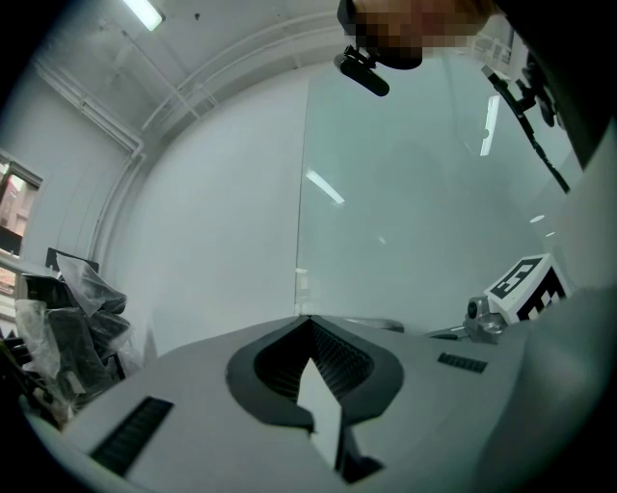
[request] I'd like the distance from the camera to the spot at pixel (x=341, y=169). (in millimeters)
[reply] 360 millimeters
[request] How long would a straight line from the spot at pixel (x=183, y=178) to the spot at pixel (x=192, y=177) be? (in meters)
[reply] 0.165 meters
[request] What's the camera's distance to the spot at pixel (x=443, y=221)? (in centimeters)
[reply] 23.8 centimeters
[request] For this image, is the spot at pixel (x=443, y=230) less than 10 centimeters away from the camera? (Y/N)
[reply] N
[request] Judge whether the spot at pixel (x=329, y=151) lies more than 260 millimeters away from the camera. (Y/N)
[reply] Y
